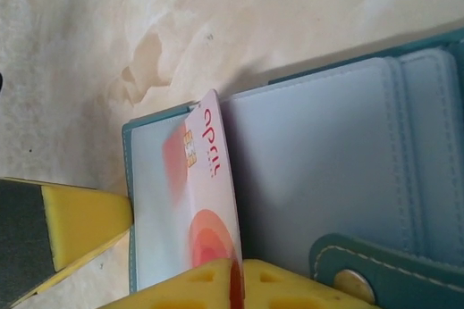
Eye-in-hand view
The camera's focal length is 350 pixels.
With the credit card seen at x=210, y=185 as the destination, does the teal strap seen at x=416, y=283 travel closer to the camera or farther from the camera?
Answer:
farther
Considering only down and up in the image, which one backs the gripper off from the credit card seen at x=210, y=185?
Answer:
down
right or left: the card holder seen at x=326, y=158 position relative to gripper in the photo?
Answer:
right
For horizontal centring in the photo, must the teal strap seen at x=416, y=283 travel left or right?
Answer:
left
Determine if the teal strap seen at x=416, y=283 sits right or left of the credit card seen at x=210, y=185 in the picture.
Answer:
right
